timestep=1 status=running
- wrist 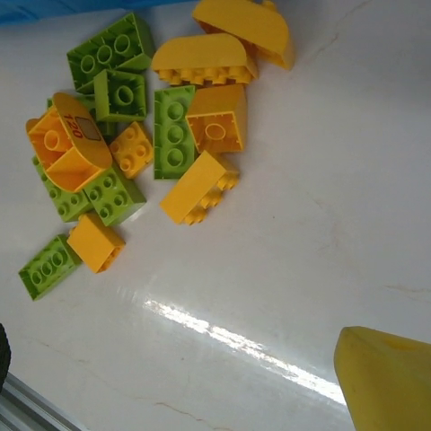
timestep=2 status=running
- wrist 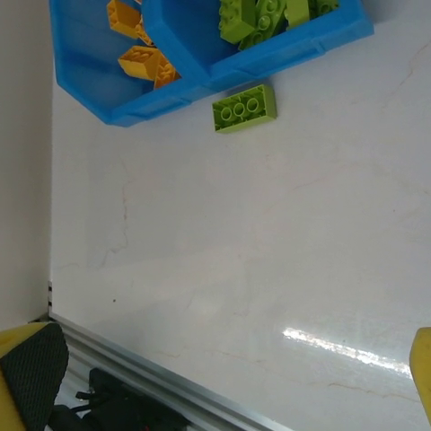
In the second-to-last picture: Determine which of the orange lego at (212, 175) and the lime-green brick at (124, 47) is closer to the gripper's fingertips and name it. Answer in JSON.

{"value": "orange lego"}

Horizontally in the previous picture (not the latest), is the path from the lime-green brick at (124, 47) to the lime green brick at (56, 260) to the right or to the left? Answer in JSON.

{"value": "left"}

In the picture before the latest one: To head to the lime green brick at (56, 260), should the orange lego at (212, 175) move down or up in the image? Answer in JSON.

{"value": "down"}

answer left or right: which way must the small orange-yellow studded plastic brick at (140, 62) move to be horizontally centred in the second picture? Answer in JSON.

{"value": "right"}

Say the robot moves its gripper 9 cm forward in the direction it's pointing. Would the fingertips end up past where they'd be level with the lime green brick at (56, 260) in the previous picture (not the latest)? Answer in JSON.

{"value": false}

